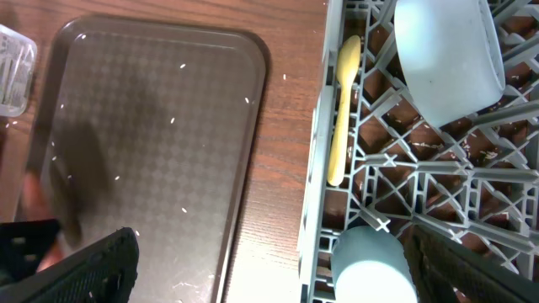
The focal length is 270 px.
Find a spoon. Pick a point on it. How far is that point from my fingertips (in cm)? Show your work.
Where the fingertips would meet: pixel (266, 250), depth ≈ 9.5 cm
Spoon: pixel (350, 50), depth ≈ 27.8 cm
Ahead = object depth - fingertip depth = 27.8 - 9.5 = 18.3 cm
Right of the fingertips ≈ 8.6 cm
Down from the fingertips ≈ -13.6 cm
Distance = √(ahead² + right² + down²) = √(18.3² + 8.6² + (-13.6)²) = 24.4 cm
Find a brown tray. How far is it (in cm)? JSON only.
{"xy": [146, 118], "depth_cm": 35.0}
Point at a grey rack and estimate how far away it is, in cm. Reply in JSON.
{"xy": [422, 194], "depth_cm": 27.7}
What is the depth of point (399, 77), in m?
0.29
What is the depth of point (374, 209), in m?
0.28
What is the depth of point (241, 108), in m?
0.33
